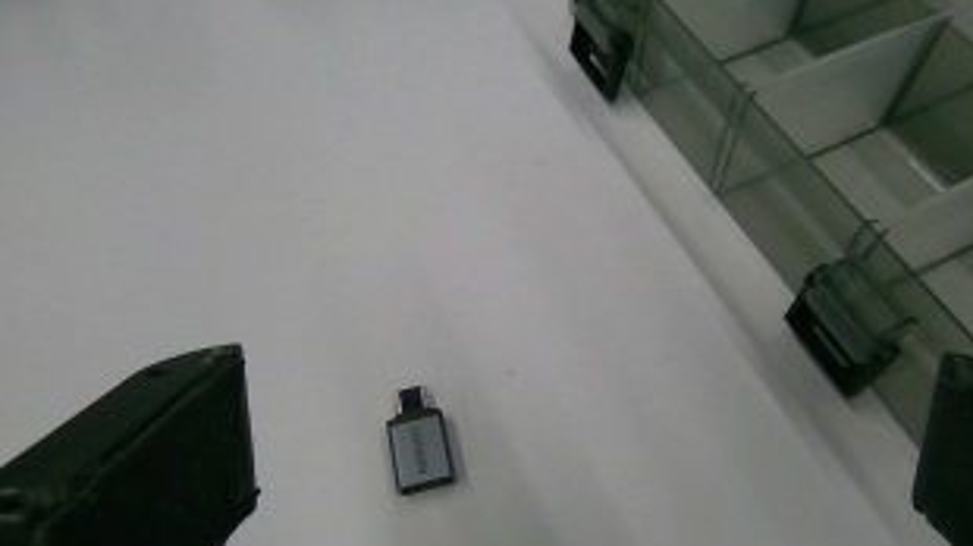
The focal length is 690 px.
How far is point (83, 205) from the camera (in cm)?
22.0
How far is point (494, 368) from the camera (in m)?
0.184
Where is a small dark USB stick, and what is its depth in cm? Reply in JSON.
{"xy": [419, 444], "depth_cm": 16.8}
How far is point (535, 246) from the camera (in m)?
0.202
